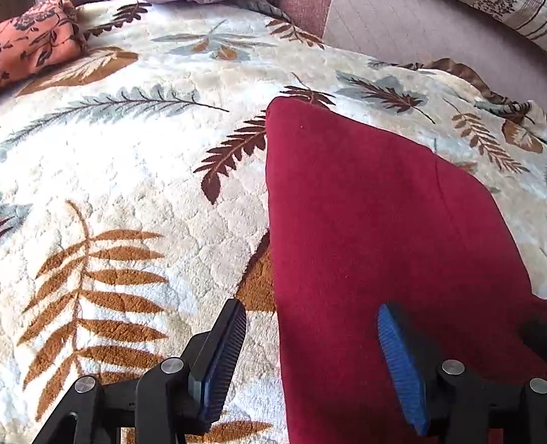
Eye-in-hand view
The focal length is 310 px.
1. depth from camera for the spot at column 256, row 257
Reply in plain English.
Its depth is about 20.7 cm.
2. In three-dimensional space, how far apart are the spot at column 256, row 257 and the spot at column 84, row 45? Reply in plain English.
Best guess: 40.5 cm.
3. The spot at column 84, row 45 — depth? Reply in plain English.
Roughly 33.1 cm.
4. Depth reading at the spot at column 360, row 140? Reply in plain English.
Looks like 21.3 cm.
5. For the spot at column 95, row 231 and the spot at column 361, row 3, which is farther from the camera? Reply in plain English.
The spot at column 361, row 3, by depth.
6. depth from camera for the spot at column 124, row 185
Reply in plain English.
It's about 22.1 cm away.
